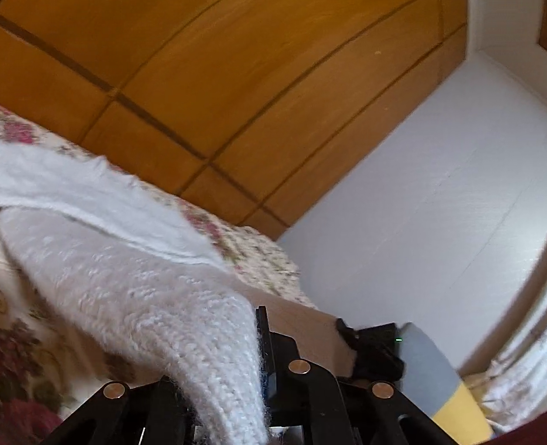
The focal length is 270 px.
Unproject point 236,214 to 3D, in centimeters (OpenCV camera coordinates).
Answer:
(-15.4, -3.3, 110.7)

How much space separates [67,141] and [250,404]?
608 mm

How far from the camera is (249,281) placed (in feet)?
2.46

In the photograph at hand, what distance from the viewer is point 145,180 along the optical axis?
71.4cm

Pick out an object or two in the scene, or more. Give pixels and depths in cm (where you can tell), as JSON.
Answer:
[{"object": "white knit", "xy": [144, 281]}, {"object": "wooden wardrobe", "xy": [205, 67], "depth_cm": 58.1}]

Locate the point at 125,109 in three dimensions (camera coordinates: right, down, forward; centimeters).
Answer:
(-34.3, -27.8, 53.1)

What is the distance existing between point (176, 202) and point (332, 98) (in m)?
0.69

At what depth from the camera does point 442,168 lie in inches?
48.73

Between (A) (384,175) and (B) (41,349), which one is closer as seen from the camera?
(B) (41,349)

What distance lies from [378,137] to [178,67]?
1.14 m

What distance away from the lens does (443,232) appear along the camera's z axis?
3.829 ft

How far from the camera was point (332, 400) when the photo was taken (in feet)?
0.20

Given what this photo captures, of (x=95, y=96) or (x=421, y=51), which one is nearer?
(x=95, y=96)

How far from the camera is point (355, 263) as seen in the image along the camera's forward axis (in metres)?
1.31

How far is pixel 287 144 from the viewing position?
986 mm

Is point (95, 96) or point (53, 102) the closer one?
point (53, 102)

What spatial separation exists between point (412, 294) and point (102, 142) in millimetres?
1372

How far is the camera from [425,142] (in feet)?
4.28
